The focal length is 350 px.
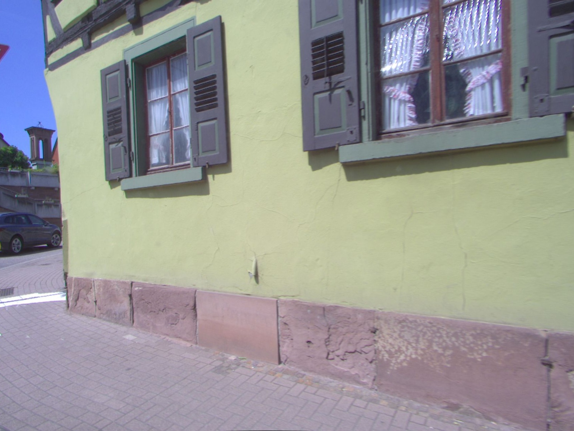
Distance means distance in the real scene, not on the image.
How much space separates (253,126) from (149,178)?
4.91 feet

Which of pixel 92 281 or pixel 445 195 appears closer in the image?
pixel 445 195

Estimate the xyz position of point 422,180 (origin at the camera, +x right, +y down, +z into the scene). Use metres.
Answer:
(0.97, -0.24, 2.61)

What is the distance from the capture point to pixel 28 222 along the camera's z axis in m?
14.0

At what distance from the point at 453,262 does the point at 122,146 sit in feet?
12.5

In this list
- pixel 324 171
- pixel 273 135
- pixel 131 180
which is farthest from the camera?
pixel 131 180

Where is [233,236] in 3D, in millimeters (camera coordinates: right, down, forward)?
(-542, 200, 3507)

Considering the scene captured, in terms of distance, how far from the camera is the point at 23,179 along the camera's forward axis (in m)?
28.6

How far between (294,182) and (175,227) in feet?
5.26

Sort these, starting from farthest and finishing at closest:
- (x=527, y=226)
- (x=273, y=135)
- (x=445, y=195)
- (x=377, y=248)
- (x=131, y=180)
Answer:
(x=131, y=180), (x=273, y=135), (x=377, y=248), (x=445, y=195), (x=527, y=226)

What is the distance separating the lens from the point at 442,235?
2.56 m

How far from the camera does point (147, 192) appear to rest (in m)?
4.13

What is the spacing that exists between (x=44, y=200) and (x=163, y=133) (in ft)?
97.1

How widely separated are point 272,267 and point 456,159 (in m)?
1.72

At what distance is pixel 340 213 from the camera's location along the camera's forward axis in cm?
293

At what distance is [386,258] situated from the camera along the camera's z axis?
8.97 feet

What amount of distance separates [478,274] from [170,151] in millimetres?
3878

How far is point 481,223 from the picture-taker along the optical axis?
244cm

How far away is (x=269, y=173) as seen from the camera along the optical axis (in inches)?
128

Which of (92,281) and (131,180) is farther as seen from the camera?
(92,281)

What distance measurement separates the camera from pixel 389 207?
2.74m

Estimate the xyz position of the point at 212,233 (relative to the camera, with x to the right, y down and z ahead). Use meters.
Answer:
(-0.78, 0.18, 3.63)

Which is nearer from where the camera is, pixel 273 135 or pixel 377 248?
pixel 377 248
